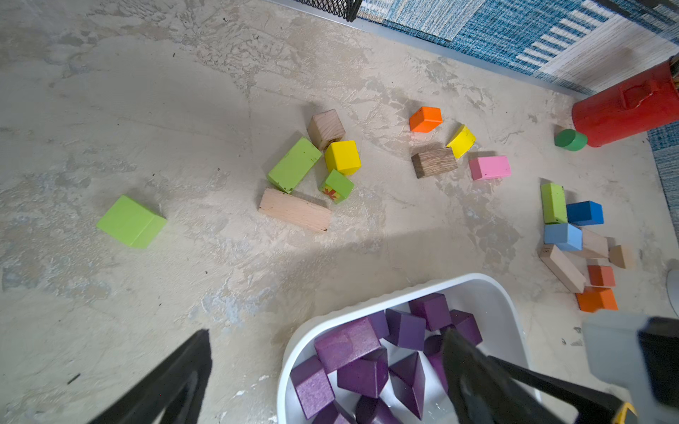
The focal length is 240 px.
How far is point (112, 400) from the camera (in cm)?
19.0
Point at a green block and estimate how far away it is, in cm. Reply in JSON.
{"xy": [128, 223], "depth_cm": 19.1}
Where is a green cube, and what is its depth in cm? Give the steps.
Pixel: (338, 187)
Endpoints: (326, 178), (348, 196)
Apparent size = sqrt((348 - 326)^2 + (196 - 178)^2) = 28 px
Actual size: about 2.9 cm
Distance = focal length * actual size / apparent size = 240 * 2.9 / 28 = 24.9 cm
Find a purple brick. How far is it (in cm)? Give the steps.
Pixel: (350, 340)
Endpoints: (318, 357), (373, 329)
Apparent size = sqrt((373 - 318)^2 + (357 - 329)^2) = 62 px
Actual size: about 5.8 cm
Distance = focal length * actual size / apparent size = 240 * 5.8 / 62 = 22.5 cm
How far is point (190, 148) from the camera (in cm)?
24.4
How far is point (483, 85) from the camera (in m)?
0.396
